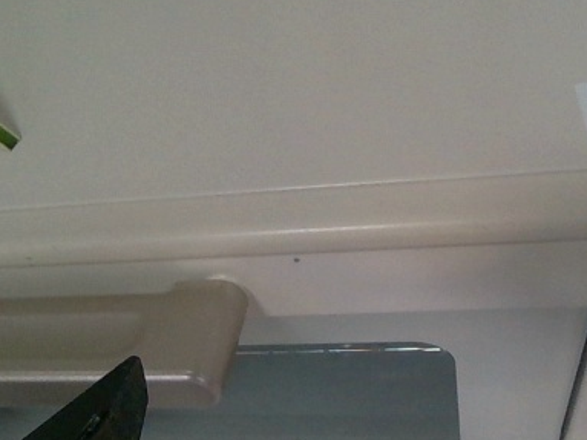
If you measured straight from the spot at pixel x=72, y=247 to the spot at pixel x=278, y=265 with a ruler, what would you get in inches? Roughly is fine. Around 2 inches, point to point.
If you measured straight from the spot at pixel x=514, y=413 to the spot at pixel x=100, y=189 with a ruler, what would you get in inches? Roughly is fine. Around 5 inches, point to point.
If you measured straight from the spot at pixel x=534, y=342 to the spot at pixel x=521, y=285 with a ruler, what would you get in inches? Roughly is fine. Around 1 inch, point to point.
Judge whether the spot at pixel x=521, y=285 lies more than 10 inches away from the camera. No.
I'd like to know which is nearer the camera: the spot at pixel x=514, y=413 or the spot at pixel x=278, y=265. I'd say the spot at pixel x=278, y=265.
